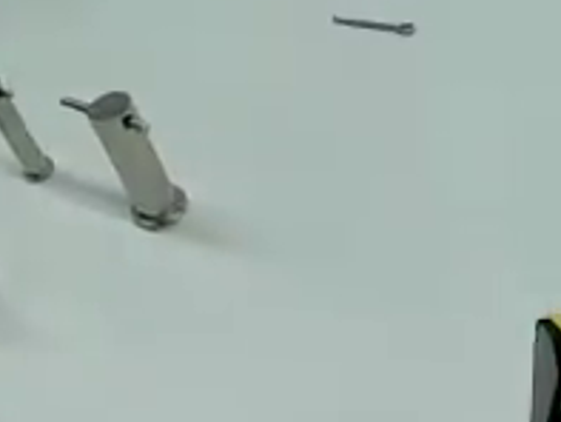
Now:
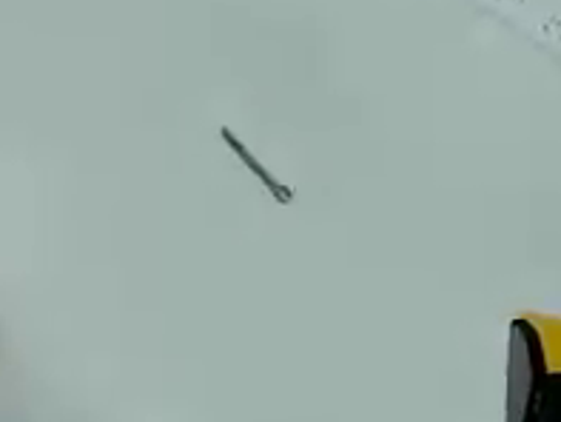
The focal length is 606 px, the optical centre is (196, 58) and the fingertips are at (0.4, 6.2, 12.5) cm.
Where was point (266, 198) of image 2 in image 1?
[394, 39]
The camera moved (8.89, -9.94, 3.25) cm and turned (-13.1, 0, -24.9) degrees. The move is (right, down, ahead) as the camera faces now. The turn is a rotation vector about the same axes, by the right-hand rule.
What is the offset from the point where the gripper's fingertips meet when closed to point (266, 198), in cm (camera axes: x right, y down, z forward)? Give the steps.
Same point in image 1: (394, 39)
Lens distortion: small
With the camera's turn undone = (394, 39) rotated by (13.1, 0, 24.9) degrees = (417, -10)
Disparity in y = -10 - 198 = -208 px
Pixels from centre = -10 - 58 = -68 px
Depth = (focal length × move down - pixels from centre × move ahead) / disparity = (606 × (-9.94) - (-68) × 3.25) / (-208) = (-6023.64 - (-221)) / (-208) = -5802.64 / (-208) = 27.9 cm
Right of the camera ≈ 3.3 cm
Down from the camera ≈ 6.6 cm
From the fingertips = (right, down, depth) - fingertips = (3.3, 6.6, 27.9) - (0.4, 6.2, 12.5) = (2.9, 0.4, 15.4) cm
Would closing now pinch that exact spot? no
